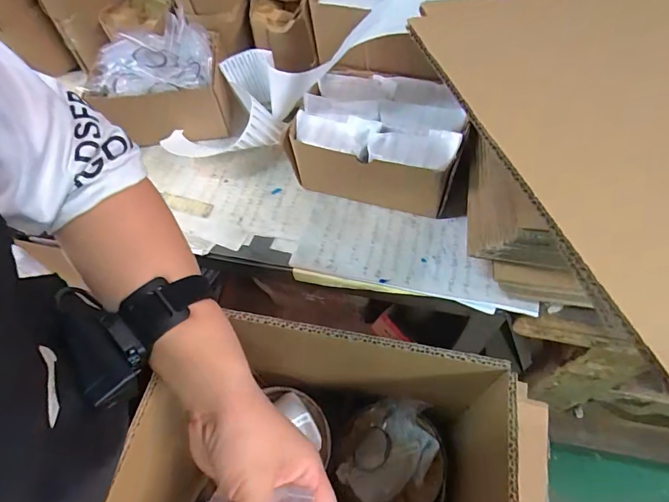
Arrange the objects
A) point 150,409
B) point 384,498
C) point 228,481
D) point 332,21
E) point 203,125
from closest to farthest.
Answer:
point 228,481 → point 150,409 → point 384,498 → point 332,21 → point 203,125

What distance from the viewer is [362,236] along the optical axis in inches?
20.69

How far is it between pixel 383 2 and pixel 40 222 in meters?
0.445

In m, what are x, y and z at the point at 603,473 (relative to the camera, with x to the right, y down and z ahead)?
(0.679, 0.562, 1.025)

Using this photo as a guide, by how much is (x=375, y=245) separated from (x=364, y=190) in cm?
7.4

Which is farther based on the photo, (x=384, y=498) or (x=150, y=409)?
(x=384, y=498)

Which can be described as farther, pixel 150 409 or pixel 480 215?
pixel 480 215

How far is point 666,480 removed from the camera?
38.70 inches

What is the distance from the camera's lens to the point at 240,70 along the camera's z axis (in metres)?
0.625

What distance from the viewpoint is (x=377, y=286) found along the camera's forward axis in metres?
0.490

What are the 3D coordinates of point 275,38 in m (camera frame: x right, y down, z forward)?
(-0.094, -0.341, 0.652)

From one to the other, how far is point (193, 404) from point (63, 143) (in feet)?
0.609

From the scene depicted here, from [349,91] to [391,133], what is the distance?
0.097 m

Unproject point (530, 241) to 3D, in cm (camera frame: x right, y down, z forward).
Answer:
(18.3, -0.9, 37.9)

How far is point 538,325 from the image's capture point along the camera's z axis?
0.458 meters

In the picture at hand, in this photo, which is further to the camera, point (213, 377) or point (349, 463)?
point (349, 463)

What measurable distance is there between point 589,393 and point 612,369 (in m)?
0.113

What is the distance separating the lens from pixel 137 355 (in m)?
0.280

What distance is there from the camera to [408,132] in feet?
1.630

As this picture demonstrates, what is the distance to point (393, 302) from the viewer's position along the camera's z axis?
1.709 ft

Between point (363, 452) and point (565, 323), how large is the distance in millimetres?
263

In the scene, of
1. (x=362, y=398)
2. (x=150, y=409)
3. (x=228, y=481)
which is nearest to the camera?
(x=228, y=481)

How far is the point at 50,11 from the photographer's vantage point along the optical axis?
2.158 feet
